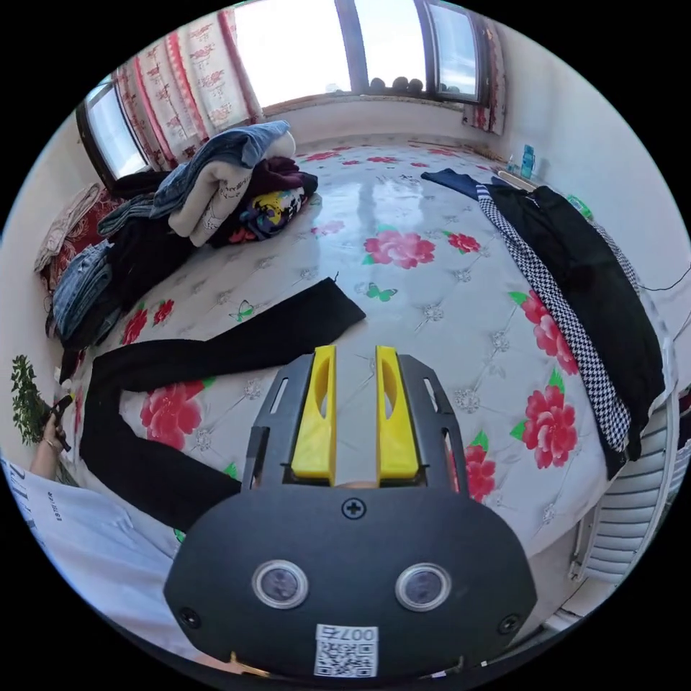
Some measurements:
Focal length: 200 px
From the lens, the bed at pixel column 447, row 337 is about thirty-one centimetres away.
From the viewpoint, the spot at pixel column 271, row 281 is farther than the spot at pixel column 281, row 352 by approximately nine centimetres.
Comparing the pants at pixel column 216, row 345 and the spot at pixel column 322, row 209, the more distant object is the spot at pixel column 322, row 209.
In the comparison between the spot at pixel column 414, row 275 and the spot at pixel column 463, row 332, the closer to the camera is the spot at pixel column 463, row 332.
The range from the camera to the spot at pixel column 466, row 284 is thirty-six centimetres.
